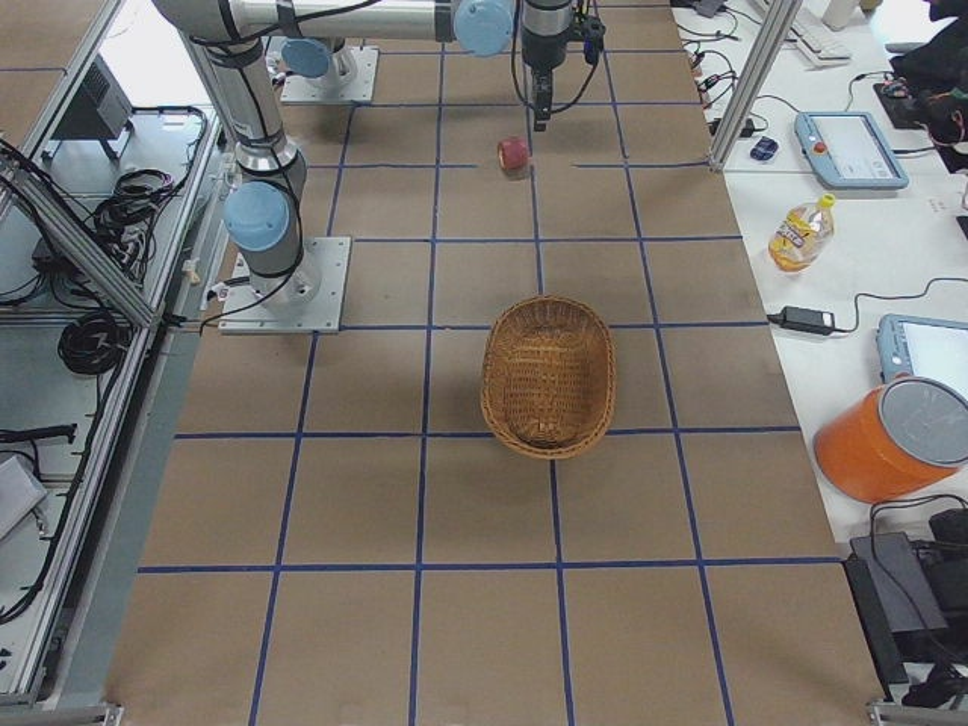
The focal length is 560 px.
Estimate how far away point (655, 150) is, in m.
1.446
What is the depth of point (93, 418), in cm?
178.0
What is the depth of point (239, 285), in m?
1.215
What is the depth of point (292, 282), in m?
1.146
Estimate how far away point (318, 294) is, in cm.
120.6
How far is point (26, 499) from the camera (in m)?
1.599
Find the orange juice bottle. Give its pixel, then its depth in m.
(803, 230), 1.244 m
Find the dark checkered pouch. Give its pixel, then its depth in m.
(764, 148), 1.522 m
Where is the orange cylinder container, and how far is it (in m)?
(891, 439), 0.918 m
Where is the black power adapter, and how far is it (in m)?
(820, 322), 1.255 m
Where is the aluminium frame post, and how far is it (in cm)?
(770, 31), 110.4 cm
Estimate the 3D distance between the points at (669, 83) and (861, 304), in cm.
79.0
